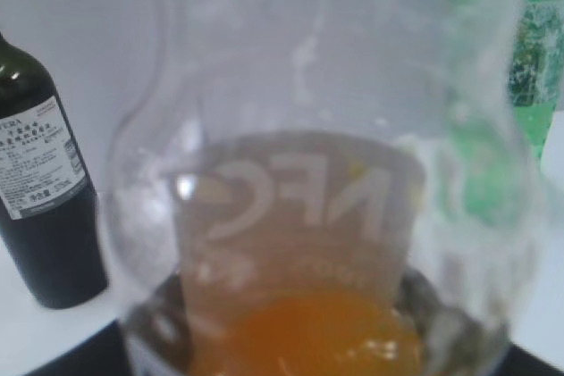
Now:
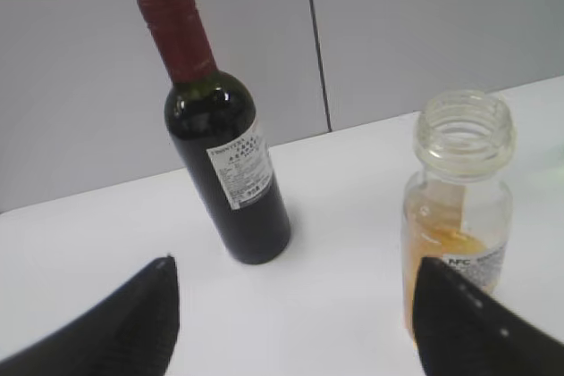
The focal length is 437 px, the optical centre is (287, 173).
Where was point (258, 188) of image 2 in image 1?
[49, 193]
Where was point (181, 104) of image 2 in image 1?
out of view
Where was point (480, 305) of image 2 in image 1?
on the gripper
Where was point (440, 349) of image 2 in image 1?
on the gripper
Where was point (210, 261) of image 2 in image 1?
[1, 299]
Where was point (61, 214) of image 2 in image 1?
out of view
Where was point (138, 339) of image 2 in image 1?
on the gripper
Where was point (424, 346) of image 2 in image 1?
on the gripper
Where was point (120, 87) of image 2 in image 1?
out of view
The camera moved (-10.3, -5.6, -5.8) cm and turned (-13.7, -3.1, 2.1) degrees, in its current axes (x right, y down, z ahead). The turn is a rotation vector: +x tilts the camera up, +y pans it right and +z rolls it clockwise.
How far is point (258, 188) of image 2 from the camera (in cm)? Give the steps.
Match in image 1: (49, 193)
Lens distortion: small
Corrected for the turn = (49, 193) rotated by (13.7, 3.1, -2.1) degrees = (74, 97)
Shift in x = 74 − 258 = -184 px
Pixels from centre = 74 − 287 = -213 px
Depth = (focal length × move right − pixels from centre × move ahead) ÷ shift = (437 × (-10.3) − (-213) × (-5.8)) ÷ (-184) = (-4501.1 − 1235.4) ÷ (-184) = -5736.5 ÷ (-184) = 31.2 cm
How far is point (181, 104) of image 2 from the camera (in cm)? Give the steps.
Match in image 1: out of view, so can't triangulate
Depth ≈ 26.2 cm
